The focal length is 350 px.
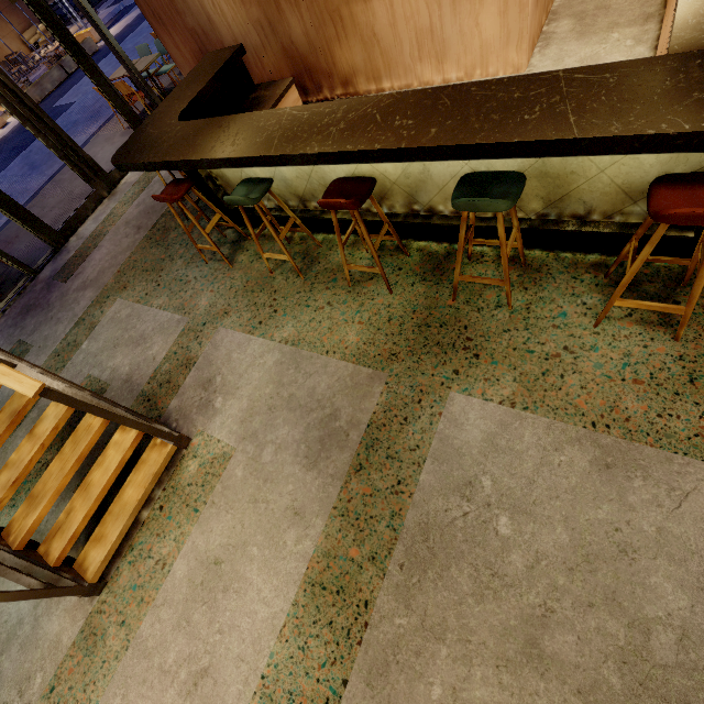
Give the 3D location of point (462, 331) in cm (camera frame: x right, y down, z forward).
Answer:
(87, -16, 276)

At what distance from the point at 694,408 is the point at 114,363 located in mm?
5130

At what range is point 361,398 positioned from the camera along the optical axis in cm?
278

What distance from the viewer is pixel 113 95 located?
6250 millimetres

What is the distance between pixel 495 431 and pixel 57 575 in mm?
3330

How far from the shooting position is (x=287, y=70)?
17.2ft

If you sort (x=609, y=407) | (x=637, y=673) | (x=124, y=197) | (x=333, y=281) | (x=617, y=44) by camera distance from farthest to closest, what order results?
(x=124, y=197), (x=617, y=44), (x=333, y=281), (x=609, y=407), (x=637, y=673)

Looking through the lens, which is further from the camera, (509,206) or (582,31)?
(582,31)

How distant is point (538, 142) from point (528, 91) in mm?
456

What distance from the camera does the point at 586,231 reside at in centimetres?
257

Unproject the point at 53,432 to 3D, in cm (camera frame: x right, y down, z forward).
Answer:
(-244, 66, 288)

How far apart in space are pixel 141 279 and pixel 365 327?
136 inches

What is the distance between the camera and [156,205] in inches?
222

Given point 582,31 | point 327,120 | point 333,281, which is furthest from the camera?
point 582,31

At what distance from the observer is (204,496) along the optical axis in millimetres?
2840

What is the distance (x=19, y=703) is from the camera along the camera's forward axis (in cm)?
254

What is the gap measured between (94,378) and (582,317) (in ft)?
16.0

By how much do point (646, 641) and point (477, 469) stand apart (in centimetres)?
104

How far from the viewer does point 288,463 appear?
2.73 metres

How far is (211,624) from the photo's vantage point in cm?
236

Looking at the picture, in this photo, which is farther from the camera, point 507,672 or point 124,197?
point 124,197

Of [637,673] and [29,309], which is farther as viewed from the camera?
[29,309]

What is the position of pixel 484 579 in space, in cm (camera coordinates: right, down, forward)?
(75, 128, 199)
